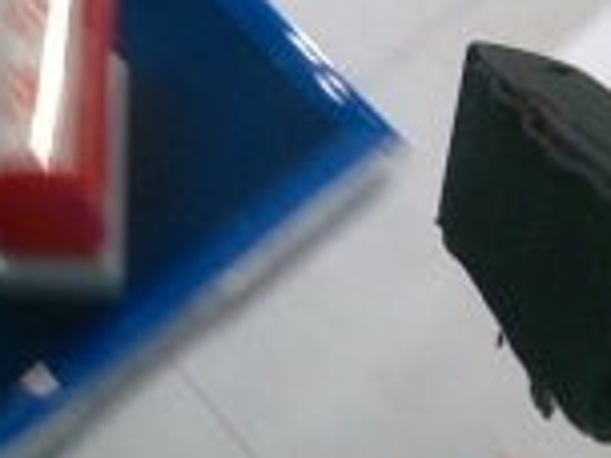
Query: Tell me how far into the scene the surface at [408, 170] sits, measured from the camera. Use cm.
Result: That's 20.0 cm.
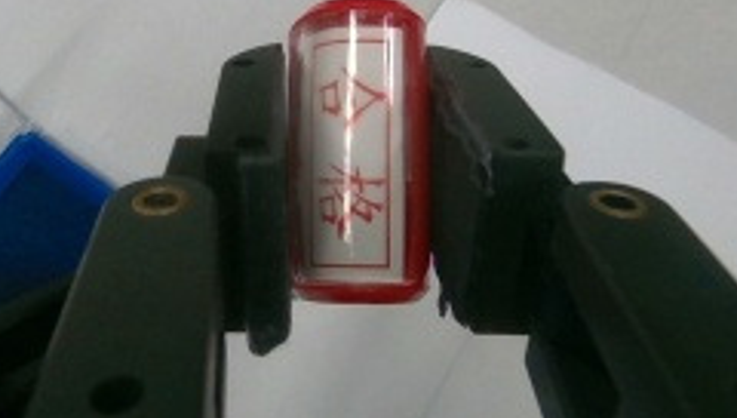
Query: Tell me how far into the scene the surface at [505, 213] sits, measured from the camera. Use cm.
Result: That's 8.6 cm.
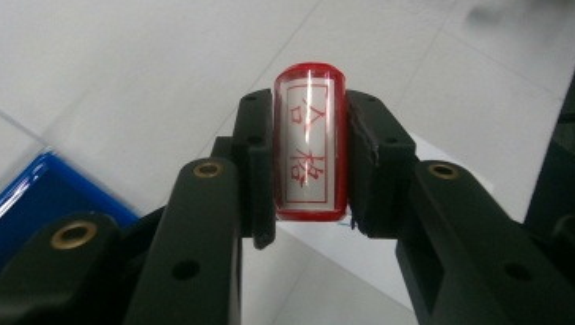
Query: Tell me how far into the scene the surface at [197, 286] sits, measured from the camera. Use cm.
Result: That's 5.1 cm.
